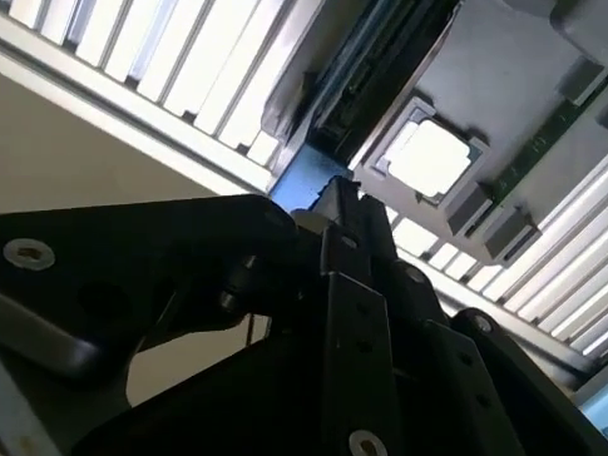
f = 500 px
(1) If you measured from the camera, would pixel (89,20) or pixel (345,144) be closer?
[A] pixel (345,144) [B] pixel (89,20)
Solution: [A]
(2) Find the depth of pixel (332,33).
[A] 28.5 cm [B] 14.3 cm
Solution: [A]
(3) depth of pixel (84,140)
[A] 35.1 cm [B] 74.3 cm [C] 157.0 cm [D] 16.6 cm
Solution: [A]
(4) does pixel (514,103) exceed 69 cm in distance from the camera
[A] Yes [B] No
Solution: [B]
(5) Tell me how far it is between pixel (84,140) and pixel (309,67).
[A] 4.7 cm [B] 7.2 cm [C] 16.9 cm [D] 11.1 cm
Solution: [C]
(6) Give me the range from the camera to pixel (309,67).
[A] 20.6 cm [B] 29.4 cm
Solution: [B]
(7) Looking at this photo, what's the depth of pixel (152,98)?
[A] 71.1 cm [B] 33.0 cm
Solution: [B]
